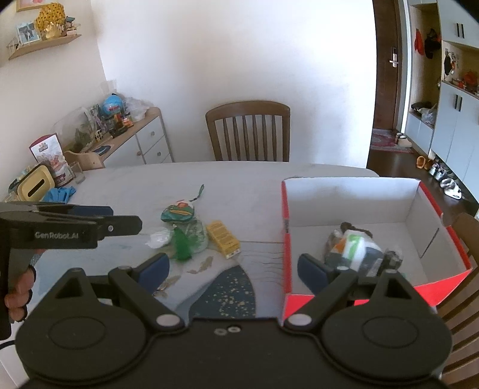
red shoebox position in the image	(287, 227)
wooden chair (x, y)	(248, 108)
